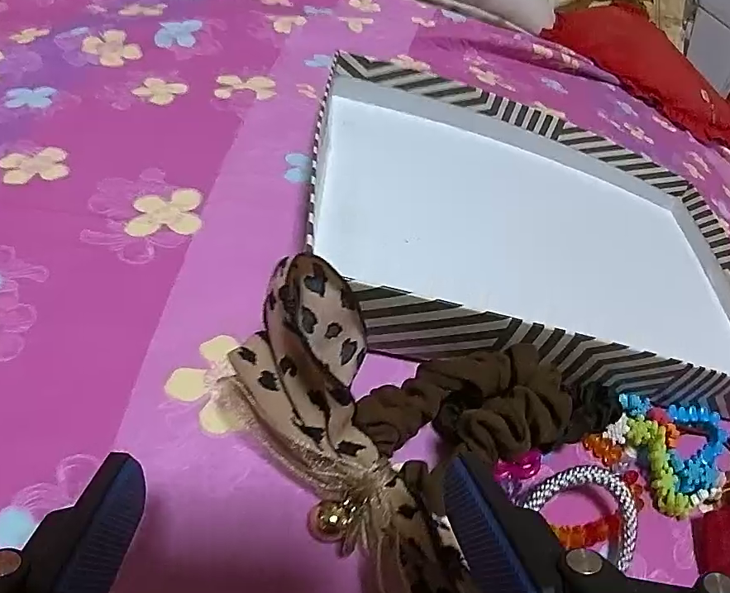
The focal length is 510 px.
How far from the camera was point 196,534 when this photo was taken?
0.14 metres

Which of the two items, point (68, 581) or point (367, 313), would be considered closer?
point (68, 581)

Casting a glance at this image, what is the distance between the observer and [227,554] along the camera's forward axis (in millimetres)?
136

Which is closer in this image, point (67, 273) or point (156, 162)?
point (67, 273)

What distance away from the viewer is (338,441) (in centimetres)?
14.9

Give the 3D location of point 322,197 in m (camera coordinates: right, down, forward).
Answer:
(-0.022, -0.051, 0.260)

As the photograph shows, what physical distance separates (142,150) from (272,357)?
6.74 inches

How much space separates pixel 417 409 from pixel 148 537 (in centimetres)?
10.0

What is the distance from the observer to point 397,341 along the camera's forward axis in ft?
0.64

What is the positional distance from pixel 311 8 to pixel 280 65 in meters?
0.20

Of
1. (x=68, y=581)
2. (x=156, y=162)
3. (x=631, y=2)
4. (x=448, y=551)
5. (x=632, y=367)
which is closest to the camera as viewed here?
(x=68, y=581)

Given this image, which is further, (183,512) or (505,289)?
(505,289)

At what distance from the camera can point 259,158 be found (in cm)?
27.5

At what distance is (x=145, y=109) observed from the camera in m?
0.28

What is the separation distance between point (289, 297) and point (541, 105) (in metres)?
0.45

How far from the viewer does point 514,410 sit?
0.16 m

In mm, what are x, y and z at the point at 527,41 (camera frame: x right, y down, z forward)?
(209, -314, 554)

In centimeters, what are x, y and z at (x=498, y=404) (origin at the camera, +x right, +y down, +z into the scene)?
(4.5, 3.5, 16.4)

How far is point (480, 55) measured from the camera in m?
0.53

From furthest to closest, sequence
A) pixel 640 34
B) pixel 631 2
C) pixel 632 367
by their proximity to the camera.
pixel 631 2 > pixel 640 34 > pixel 632 367

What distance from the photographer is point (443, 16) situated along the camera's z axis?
1.982 ft

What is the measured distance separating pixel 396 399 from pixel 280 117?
0.710 feet

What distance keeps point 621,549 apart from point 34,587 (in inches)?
7.63
